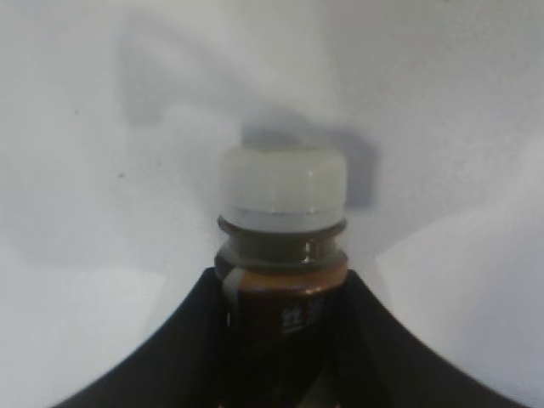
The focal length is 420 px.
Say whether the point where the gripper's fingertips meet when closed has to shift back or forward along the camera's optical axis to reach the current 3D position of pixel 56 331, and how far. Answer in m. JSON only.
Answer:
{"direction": "forward", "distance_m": 0.021}

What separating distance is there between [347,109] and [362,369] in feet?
0.209

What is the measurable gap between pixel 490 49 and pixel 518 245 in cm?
5.8

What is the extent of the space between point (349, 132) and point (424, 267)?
0.163 ft

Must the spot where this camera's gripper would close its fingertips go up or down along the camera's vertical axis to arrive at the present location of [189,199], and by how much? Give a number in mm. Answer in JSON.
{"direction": "up", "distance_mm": 29}

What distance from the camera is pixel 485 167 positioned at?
0.116 meters

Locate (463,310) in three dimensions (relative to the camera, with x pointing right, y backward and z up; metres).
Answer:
(0.061, -0.135, -0.038)

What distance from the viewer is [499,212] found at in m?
0.121

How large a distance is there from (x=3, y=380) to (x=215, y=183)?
11.2cm

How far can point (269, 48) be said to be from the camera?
0.104 meters

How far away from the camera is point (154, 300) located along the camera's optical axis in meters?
0.135

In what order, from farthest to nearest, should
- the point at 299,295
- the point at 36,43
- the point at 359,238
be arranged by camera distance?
the point at 359,238, the point at 36,43, the point at 299,295

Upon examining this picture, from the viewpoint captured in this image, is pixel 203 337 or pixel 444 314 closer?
pixel 203 337

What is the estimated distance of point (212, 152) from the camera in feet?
0.377

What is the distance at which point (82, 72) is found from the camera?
0.352 ft

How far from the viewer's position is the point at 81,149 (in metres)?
0.115

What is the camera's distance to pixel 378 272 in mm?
130

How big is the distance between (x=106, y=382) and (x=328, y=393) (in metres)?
0.047

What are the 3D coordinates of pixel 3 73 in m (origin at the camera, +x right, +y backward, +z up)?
(-0.069, -0.108, 0.030)

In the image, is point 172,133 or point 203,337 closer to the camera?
point 203,337

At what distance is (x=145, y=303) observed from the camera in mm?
136

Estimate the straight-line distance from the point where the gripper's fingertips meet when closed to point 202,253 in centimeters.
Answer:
2.8

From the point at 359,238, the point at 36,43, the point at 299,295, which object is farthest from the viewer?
the point at 359,238

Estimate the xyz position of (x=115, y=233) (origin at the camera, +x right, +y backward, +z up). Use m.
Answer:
(-0.047, -0.126, -0.013)

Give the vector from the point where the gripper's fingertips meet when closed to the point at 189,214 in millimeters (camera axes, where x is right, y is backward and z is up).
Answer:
(-27, -2, 25)

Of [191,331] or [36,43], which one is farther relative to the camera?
[36,43]
